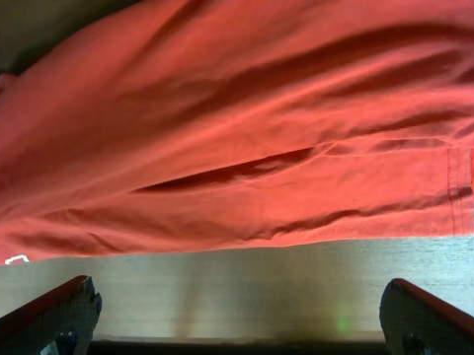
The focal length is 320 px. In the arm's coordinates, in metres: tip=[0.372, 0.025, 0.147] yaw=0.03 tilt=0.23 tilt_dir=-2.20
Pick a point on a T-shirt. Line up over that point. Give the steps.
T-shirt: pixel (232, 123)
Going straight down, the gripper lands at: (270, 106)
Offset right in the picture ≈ -0.025 m
Offset up in the picture ≈ -0.012 m
Picture right, in the arm's axes = (cos(yaw), sin(yaw)) = (cos(0.03), sin(0.03)) = (1.000, 0.030)
Picture up, in the arm's axes = (-sin(yaw), cos(yaw)) = (-0.030, 1.000)
Move = offset right × picture right + offset up × picture up = -0.025 × (1.000, 0.030) + (-0.012) × (-0.030, 1.000) = (-0.025, -0.013) m
Target = tip + move = (0.372, 0.025) + (-0.025, -0.013) = (0.347, 0.012) m
Distance to move = √((-0.025)² + (-0.013)²) = 0.028 m
Lined up already (within 0.02 m)? 0.028 ≥ 0.02, so no
